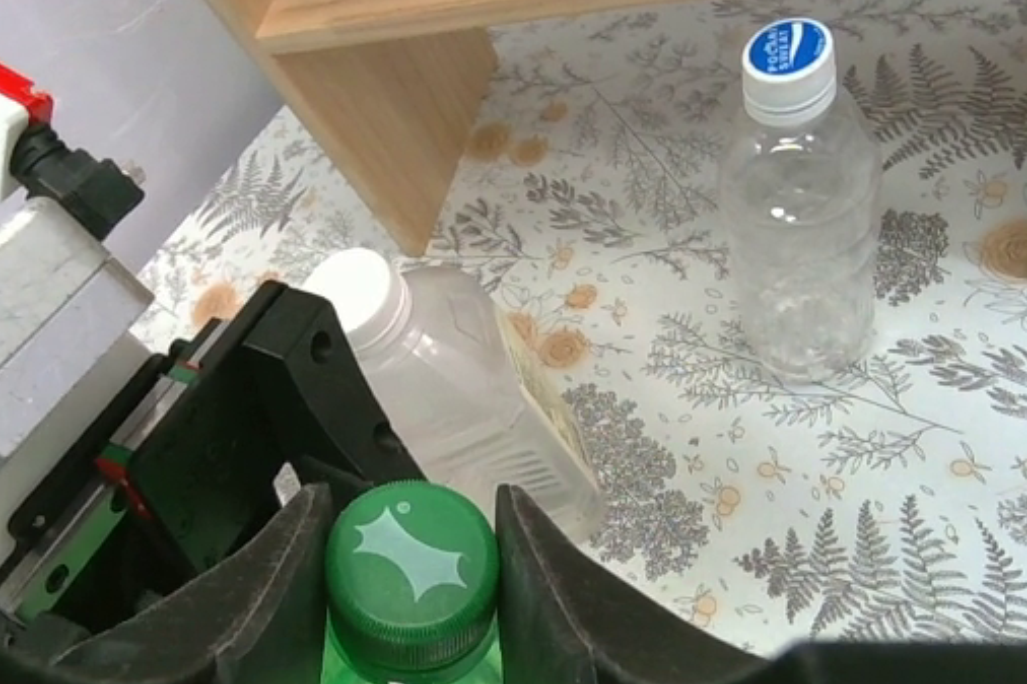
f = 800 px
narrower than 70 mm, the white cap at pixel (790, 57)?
yes
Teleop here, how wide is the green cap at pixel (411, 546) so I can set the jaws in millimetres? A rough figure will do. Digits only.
27
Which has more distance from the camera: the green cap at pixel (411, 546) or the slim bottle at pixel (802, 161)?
slim bottle
